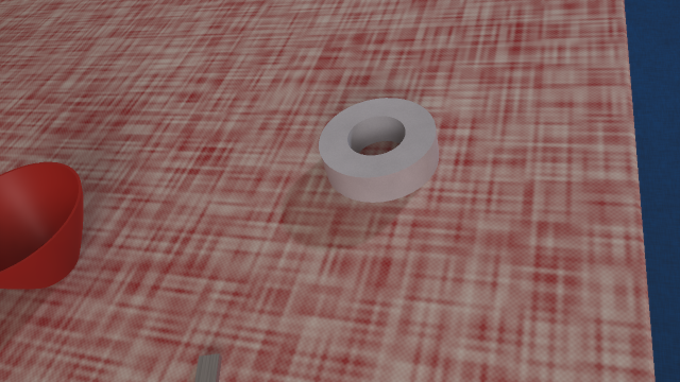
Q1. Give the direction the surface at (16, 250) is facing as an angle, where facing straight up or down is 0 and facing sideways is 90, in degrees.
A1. 56

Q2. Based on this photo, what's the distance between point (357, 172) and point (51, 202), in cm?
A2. 18

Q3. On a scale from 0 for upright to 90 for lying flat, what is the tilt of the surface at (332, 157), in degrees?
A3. 90

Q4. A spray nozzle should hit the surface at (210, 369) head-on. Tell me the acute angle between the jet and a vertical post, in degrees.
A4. 1

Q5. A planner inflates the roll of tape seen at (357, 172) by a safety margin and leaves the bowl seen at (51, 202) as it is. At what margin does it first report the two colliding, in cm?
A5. 13

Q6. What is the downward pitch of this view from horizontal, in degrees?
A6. 45

